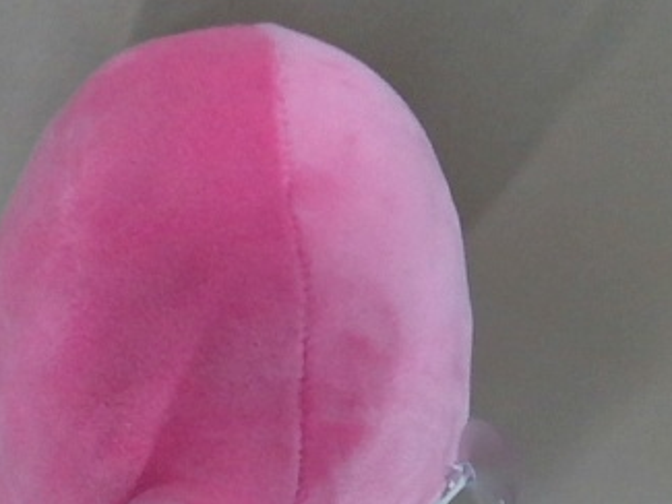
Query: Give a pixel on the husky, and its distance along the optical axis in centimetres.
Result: can't see any husky
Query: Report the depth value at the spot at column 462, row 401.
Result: 18.5 centimetres
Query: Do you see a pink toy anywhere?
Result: yes
